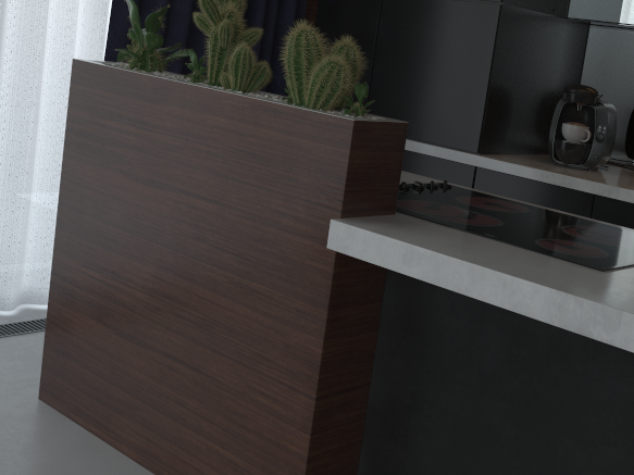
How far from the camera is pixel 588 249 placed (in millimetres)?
1966

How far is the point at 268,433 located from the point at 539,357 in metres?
0.64

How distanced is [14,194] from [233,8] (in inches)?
56.7

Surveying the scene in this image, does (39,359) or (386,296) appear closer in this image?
(386,296)

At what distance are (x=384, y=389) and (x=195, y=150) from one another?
705mm

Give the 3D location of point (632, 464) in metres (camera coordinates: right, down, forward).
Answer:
(0.57, 0.41, 1.74)

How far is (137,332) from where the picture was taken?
247 cm

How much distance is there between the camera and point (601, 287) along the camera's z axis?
65.2 inches

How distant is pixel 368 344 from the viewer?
213cm

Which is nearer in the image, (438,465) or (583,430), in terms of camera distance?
(583,430)

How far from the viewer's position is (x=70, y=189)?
104 inches

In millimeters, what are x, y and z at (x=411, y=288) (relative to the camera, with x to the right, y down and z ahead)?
(204, 109, 2073)

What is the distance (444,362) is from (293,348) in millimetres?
323

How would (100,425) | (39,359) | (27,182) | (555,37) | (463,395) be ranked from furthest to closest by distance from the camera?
1. (555,37)
2. (27,182)
3. (39,359)
4. (100,425)
5. (463,395)

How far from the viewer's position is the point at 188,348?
233 centimetres

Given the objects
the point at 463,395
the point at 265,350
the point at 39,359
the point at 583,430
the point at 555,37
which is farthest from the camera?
the point at 555,37

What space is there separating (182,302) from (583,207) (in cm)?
155

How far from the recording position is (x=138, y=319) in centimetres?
246

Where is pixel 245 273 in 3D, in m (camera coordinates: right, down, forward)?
(-0.16, 0.08, 2.18)

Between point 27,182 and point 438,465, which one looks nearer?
point 438,465

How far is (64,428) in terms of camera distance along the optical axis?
2.64 meters

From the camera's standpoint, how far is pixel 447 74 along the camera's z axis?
3601 mm

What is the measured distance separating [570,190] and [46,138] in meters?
1.85
